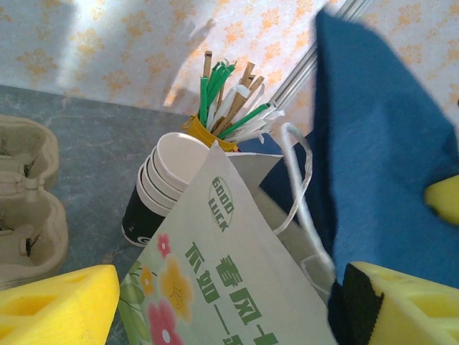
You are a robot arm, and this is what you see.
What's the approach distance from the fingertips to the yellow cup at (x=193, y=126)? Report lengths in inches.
~17.1in
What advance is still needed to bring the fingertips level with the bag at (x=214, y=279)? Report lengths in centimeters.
~7.5cm
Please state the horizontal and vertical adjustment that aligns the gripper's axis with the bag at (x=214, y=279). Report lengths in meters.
left: 0.011m; down: 0.080m
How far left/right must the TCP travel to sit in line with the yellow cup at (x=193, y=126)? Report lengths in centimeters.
left: 6.7cm
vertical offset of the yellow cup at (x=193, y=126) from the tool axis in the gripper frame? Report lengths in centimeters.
down: 7.6cm
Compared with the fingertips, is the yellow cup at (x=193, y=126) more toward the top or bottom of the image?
top
